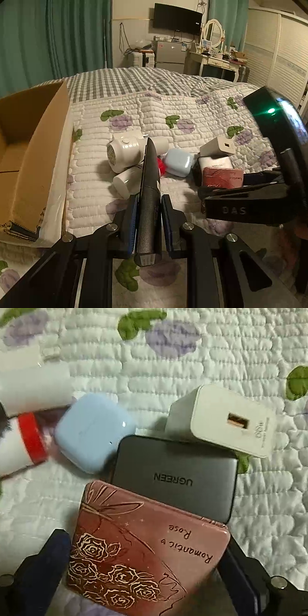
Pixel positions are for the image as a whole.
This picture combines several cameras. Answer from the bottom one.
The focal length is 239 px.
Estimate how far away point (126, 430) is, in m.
0.146
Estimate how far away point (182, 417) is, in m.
0.119
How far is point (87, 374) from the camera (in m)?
0.170
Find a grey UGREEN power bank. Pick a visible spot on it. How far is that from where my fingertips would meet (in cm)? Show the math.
Where the fingertips would meet: pixel (143, 536), depth ≈ 12.9 cm
Grey UGREEN power bank: pixel (178, 478), depth ≈ 11.9 cm
Forward = object depth − fingertip depth = 11.9 − 12.9 = -1.0 cm
Right of the fingertips ≈ 1.7 cm
Down from the fingertips ≈ -3.3 cm
Total distance = √(forward² + right² + down²) = √((-1.0)² + 1.7² + (-3.3)²) = 3.8 cm
